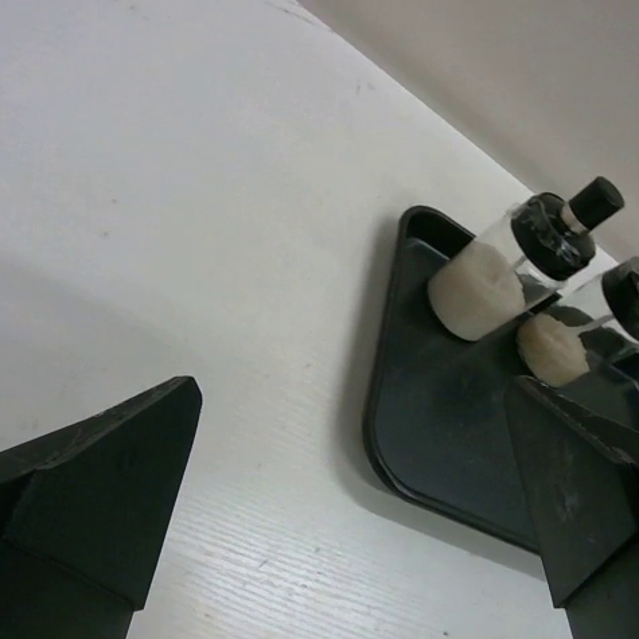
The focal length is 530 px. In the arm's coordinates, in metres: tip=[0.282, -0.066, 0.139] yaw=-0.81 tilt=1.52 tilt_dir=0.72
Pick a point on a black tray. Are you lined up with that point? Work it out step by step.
Black tray: at (437, 444)
Going straight down, the gripper lands at: (193, 505)
Gap right in the image ≈ 0.146 m
Gap up in the image ≈ 0.064 m
Image right, in the arm's axes = (cos(yaw), sin(yaw)) = (cos(-0.81), sin(-0.81)) = (0.689, -0.724)
Image up, in the arm's axes = (-sin(yaw), cos(yaw)) = (0.724, 0.689)
Move = gap right * image right + gap up * image up = 0.146 * (0.689, -0.724) + 0.064 * (0.724, 0.689) = (0.147, -0.062) m
Target = tip + move = (0.282, -0.066) + (0.147, -0.062) = (0.429, -0.128) m
Distance to move = sqrt(0.147^2 + (-0.062)^2) = 0.160 m
Lined up (within 0.02 m)? 0.160 >= 0.02, so no
